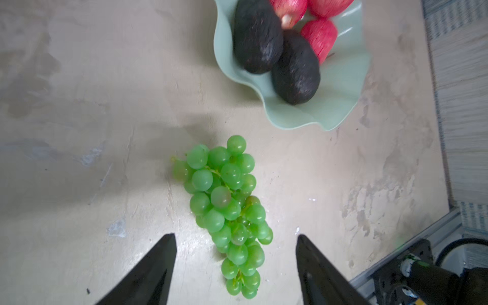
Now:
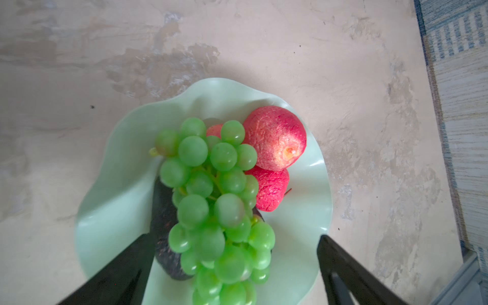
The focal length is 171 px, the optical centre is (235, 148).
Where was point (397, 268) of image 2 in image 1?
[398, 187]
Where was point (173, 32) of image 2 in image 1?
out of view
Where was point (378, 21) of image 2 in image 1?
out of view
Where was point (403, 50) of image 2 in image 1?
[411, 17]
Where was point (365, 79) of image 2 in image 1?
[383, 24]
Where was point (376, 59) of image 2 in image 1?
[391, 13]
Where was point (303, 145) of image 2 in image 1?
out of view
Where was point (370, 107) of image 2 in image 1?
[385, 47]
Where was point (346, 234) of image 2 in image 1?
[362, 137]
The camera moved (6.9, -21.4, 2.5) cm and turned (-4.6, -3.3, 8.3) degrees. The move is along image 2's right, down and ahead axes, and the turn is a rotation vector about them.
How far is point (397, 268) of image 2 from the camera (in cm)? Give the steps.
Match in image 1: (398, 187)
Lens distortion: small, but non-square pixels can throw off triangulation
Depth by eye ≈ 31.9 cm
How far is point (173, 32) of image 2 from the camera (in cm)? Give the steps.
Match in image 1: out of view, so can't triangulate
Depth by eye ≈ 20.1 cm
